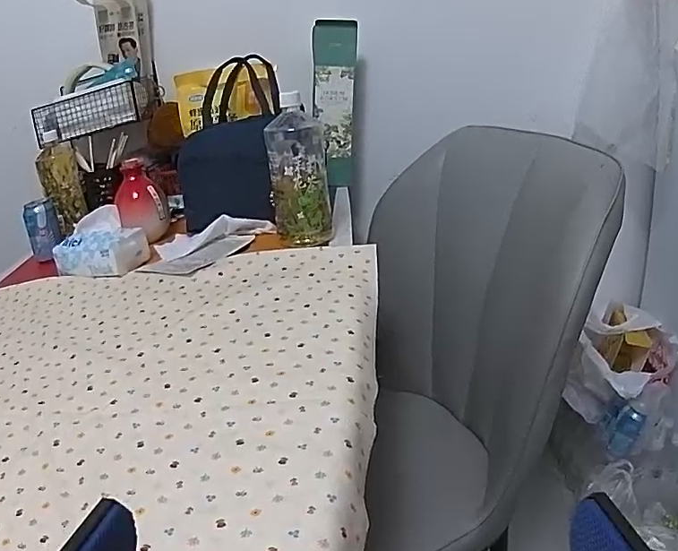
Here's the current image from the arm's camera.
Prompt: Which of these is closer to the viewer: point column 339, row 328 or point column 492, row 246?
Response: Between point column 339, row 328 and point column 492, row 246, the one that comes first in depth is point column 339, row 328.

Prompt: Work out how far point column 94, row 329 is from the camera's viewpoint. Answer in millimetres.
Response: Seen from the camera, point column 94, row 329 lies at a depth of 645 mm.

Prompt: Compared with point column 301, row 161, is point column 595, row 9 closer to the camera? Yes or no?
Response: no

